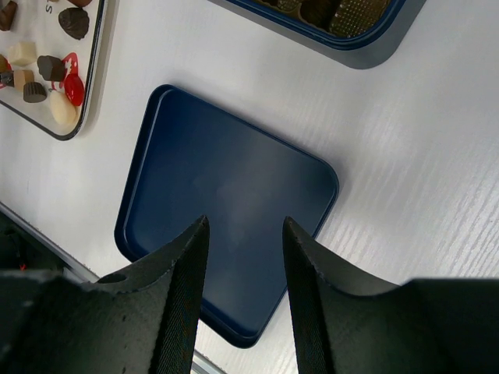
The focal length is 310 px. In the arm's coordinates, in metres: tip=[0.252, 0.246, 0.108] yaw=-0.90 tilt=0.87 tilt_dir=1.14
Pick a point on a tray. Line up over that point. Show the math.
Tray: at (35, 23)
Where the gripper would land: (305, 197)
Error right in the image ≈ -0.318 m
Error up in the image ≈ 0.175 m
Image right, in the arm's axes = (cos(yaw), sin(yaw)) = (cos(-0.90), sin(-0.90)) = (0.622, -0.783)
Image up, in the arm's axes = (-sin(yaw), cos(yaw)) = (0.783, 0.622)
Move = error right × image right + error up × image up = -0.318 × (0.622, -0.783) + 0.175 × (0.783, 0.622) = (-0.061, 0.358) m
Goal = tip + move = (0.252, 0.246) + (-0.061, 0.358) = (0.191, 0.604) m
Length of the move = √((-0.061)² + 0.358²) = 0.363 m
Lined up before moving (within 0.02 m)? 0.363 ≥ 0.02, so no
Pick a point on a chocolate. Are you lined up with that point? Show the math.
Chocolate: at (73, 19)
Where the gripper would land: (305, 197)
Error right in the image ≈ -0.232 m
Error up in the image ≈ 0.161 m
Image right, in the arm's axes = (cos(yaw), sin(yaw)) = (cos(-0.90), sin(-0.90)) = (0.622, -0.783)
Image up, in the arm's axes = (-sin(yaw), cos(yaw)) = (0.783, 0.622)
Move = error right × image right + error up × image up = -0.232 × (0.622, -0.783) + 0.161 × (0.783, 0.622) = (-0.018, 0.282) m
Goal = tip + move = (0.252, 0.246) + (-0.018, 0.282) = (0.234, 0.528) m
Length of the move = √((-0.018)² + 0.282²) = 0.283 m
Lined up (within 0.02 m)? 0.283 ≥ 0.02, so no
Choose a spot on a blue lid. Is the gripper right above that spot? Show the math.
Blue lid: at (201, 161)
Where the gripper would land: (305, 197)
Error right in the image ≈ -0.095 m
Error up in the image ≈ 0.024 m
Image right, in the arm's axes = (cos(yaw), sin(yaw)) = (cos(-0.90), sin(-0.90)) = (0.622, -0.783)
Image up, in the arm's axes = (-sin(yaw), cos(yaw)) = (0.783, 0.622)
Move = error right × image right + error up × image up = -0.095 × (0.622, -0.783) + 0.024 × (0.783, 0.622) = (-0.040, 0.089) m
Goal = tip + move = (0.252, 0.246) + (-0.040, 0.089) = (0.212, 0.335) m
Length of the move = √((-0.040)² + 0.089²) = 0.098 m
Lined up (within 0.02 m)? 0.098 ≥ 0.02, so no
